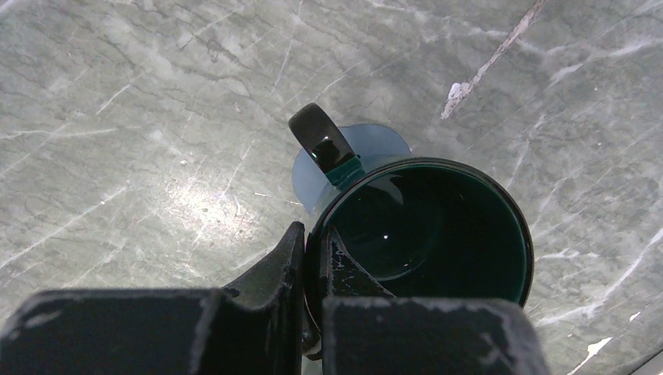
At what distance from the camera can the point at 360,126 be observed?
22.3 cm

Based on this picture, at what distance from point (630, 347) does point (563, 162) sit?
0.173m

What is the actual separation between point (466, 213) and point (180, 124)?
184 millimetres

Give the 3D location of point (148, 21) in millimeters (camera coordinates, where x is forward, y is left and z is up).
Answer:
(206, 113, 104)

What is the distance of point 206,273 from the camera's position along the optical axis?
0.820 feet

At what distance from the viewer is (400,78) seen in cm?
21.7

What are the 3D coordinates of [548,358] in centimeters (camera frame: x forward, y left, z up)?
(27.3, -17.8, -13.9)

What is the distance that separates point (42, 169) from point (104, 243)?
0.064m

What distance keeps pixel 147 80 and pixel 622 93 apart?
1.020ft

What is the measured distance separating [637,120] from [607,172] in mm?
38

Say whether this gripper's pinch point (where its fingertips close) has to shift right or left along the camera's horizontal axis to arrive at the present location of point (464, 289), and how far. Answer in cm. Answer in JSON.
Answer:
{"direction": "right", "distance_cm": 6.9}

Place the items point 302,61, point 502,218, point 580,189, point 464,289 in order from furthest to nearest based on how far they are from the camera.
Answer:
point 580,189
point 302,61
point 464,289
point 502,218

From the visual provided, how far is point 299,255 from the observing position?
0.106 metres

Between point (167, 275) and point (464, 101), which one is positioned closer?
point (464, 101)

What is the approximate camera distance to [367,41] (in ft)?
0.692

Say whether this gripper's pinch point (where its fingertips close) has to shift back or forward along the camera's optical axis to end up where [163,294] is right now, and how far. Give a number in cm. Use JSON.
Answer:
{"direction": "back", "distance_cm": 11.5}

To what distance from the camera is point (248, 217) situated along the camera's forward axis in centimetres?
23.9

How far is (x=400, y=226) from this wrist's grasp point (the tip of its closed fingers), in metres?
0.063

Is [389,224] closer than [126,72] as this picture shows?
Yes

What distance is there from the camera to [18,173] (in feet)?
0.754

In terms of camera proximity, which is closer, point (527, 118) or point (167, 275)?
point (527, 118)

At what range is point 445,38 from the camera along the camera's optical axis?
0.693 ft

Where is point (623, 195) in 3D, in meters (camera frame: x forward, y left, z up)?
(0.239, -0.210, -0.004)

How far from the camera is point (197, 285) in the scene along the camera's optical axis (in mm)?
253

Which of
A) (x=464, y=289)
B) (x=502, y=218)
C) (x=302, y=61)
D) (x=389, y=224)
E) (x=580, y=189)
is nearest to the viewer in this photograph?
(x=502, y=218)

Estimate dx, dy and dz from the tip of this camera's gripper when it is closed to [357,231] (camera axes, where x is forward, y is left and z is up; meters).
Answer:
(0.045, -0.022, -0.007)

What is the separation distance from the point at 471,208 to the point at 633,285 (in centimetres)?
20.8
